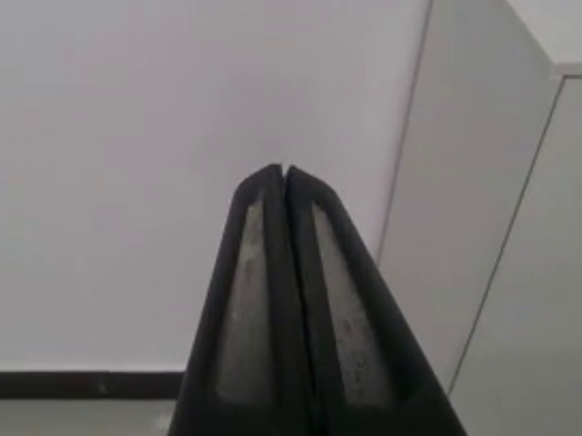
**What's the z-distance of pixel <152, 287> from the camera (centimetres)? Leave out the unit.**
87.5

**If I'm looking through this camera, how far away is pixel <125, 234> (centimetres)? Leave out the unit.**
80.9

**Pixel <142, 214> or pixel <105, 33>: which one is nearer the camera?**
pixel <105, 33>

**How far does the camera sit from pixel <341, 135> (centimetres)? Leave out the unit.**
75.0

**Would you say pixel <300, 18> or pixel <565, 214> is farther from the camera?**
pixel <300, 18>

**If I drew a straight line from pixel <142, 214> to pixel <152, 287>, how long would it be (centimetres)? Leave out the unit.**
12.2

